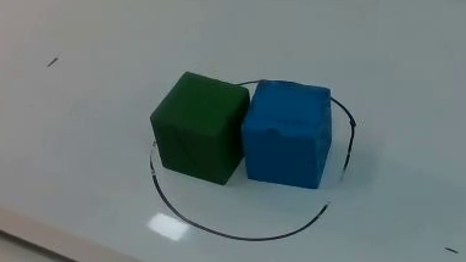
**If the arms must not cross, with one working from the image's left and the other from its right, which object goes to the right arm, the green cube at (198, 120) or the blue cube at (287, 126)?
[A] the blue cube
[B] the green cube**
[A] the blue cube

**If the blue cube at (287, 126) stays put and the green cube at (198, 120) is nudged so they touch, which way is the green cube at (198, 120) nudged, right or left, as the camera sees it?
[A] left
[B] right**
[B] right

